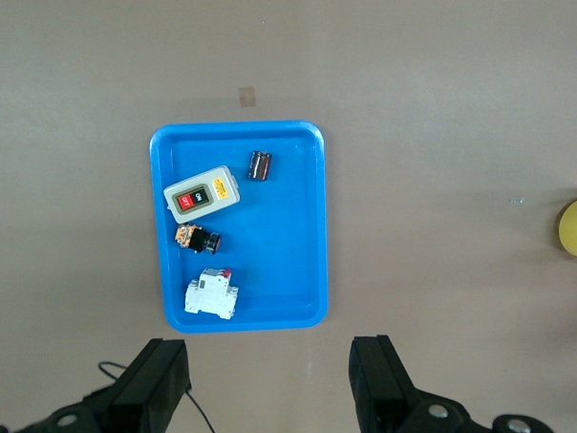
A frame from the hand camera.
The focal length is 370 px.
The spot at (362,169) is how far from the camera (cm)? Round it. 60 cm
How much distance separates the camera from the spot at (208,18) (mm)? 558 mm
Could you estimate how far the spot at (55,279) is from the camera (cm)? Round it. 61 cm
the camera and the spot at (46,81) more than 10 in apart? yep
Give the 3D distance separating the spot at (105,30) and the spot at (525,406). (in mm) 969 mm
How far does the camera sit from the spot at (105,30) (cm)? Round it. 56 cm
